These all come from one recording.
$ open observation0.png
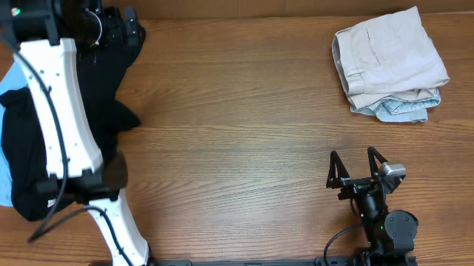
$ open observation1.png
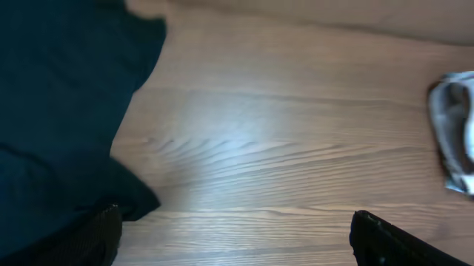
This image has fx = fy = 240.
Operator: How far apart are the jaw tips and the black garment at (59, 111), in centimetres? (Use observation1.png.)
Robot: approximately 38.3 cm
